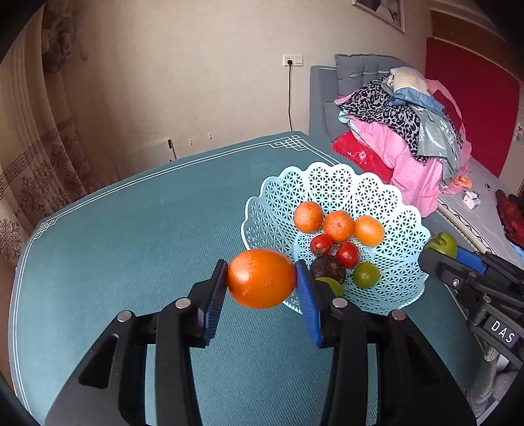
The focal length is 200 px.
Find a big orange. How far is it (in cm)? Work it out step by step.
Location: (261, 275)
Edge pixels: (261, 248), (261, 308)
Apparent size = 308 − 248 = 60 px
Actual size ≈ 3.4 cm
Depth = focal length × actual size / apparent size = 200 × 3.4 / 60 = 11.3 cm
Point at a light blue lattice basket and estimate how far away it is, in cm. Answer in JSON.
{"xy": [335, 187], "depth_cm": 27.4}
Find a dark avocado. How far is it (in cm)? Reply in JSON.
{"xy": [326, 265], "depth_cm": 19.0}
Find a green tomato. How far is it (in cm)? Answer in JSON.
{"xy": [366, 275], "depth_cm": 17.8}
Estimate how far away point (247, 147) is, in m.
0.439
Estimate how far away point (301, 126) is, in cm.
157.0
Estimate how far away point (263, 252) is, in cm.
11.4
